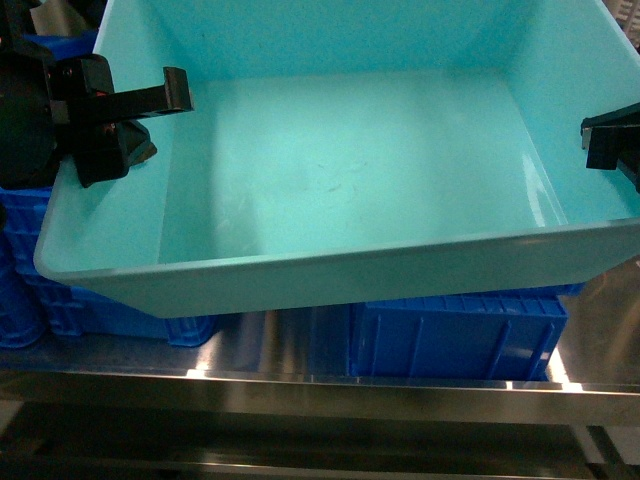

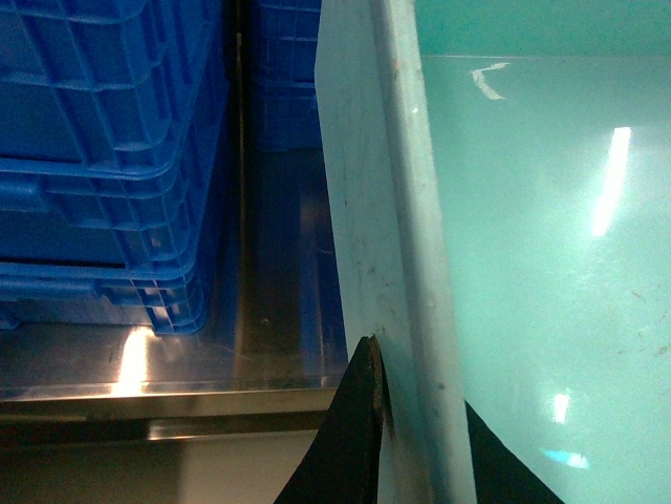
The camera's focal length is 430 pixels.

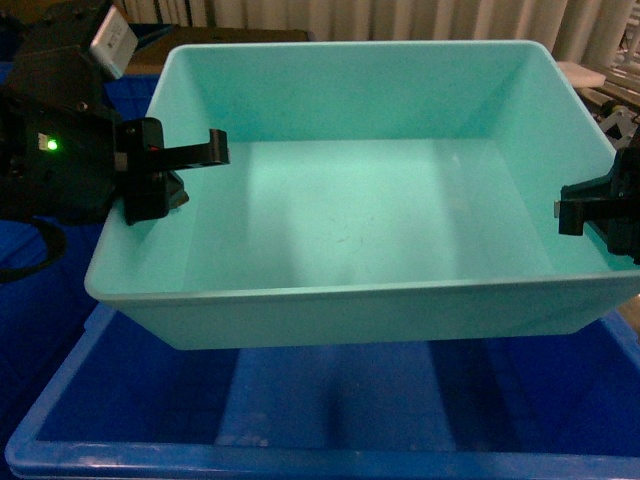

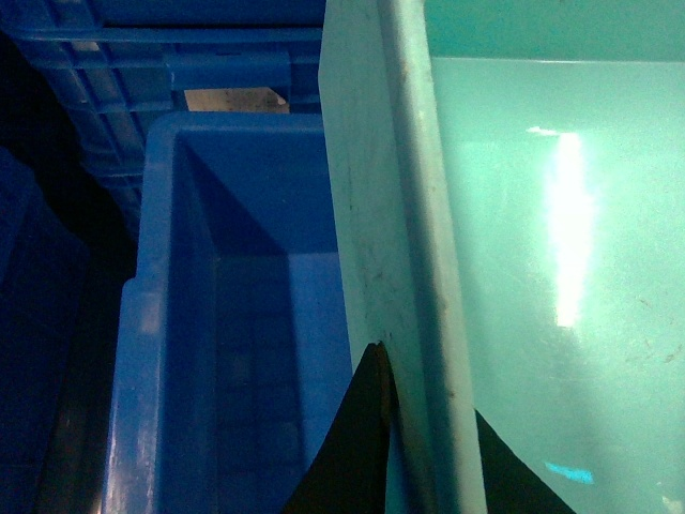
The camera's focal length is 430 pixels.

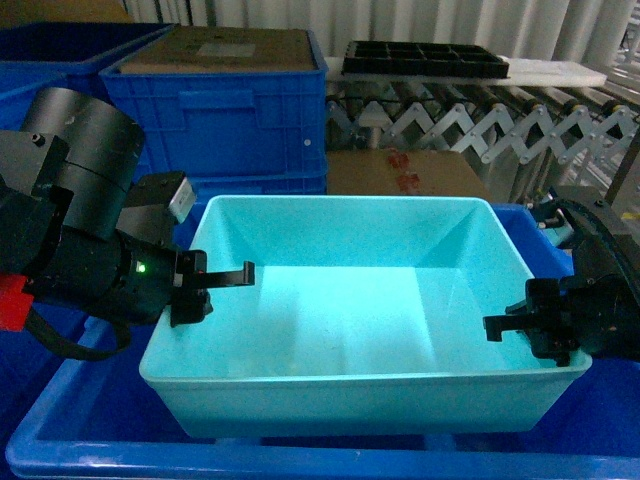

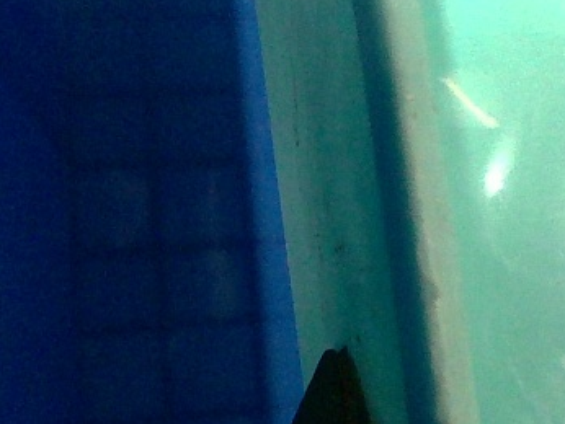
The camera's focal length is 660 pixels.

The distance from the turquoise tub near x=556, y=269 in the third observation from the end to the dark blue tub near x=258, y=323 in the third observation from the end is 25.9 centimeters.
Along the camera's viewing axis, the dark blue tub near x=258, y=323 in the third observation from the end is 36.8 centimeters out.
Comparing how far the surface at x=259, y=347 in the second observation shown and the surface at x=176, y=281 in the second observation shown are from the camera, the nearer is the surface at x=176, y=281 in the second observation shown.
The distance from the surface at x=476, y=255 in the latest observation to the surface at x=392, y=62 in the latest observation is 10.5 centimeters.
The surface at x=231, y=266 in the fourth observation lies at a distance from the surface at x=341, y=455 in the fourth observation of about 33.7 centimeters.
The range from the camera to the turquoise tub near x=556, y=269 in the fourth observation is 16.8 centimeters.
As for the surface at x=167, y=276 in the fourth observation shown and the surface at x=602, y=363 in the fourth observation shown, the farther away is the surface at x=167, y=276 in the fourth observation shown.
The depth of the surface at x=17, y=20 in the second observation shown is 25.2 centimeters.
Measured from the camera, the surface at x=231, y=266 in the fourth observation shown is 38.5 centimeters away.
